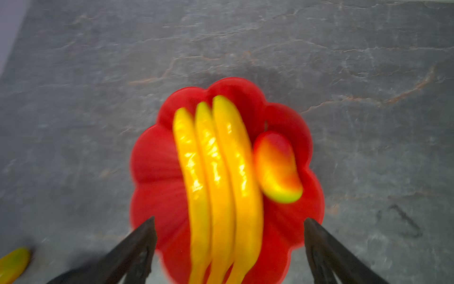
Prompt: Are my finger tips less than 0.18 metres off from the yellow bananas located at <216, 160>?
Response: Yes.

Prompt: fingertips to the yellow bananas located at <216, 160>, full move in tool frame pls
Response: Left 0.6 inches / down 1.2 inches / forward 4.4 inches.

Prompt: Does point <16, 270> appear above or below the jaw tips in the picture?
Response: Below.

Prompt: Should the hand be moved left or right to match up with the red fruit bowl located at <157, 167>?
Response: Left.

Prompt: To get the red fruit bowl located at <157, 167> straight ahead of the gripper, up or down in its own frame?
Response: Down.

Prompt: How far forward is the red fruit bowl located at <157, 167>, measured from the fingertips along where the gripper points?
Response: ~5.5 inches.

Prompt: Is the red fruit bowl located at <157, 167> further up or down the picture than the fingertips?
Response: Up.

